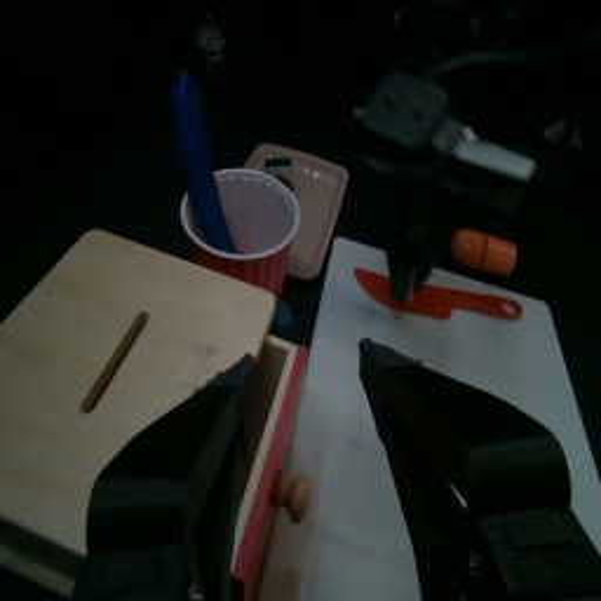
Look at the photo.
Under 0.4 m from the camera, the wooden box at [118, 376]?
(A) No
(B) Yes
(B) Yes

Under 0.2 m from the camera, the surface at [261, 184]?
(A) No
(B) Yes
(A) No

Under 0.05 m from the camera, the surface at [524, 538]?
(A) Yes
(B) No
(B) No

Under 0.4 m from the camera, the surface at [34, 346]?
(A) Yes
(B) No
(A) Yes

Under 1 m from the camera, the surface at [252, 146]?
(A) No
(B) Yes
(B) Yes

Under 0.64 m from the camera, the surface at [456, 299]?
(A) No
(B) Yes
(B) Yes

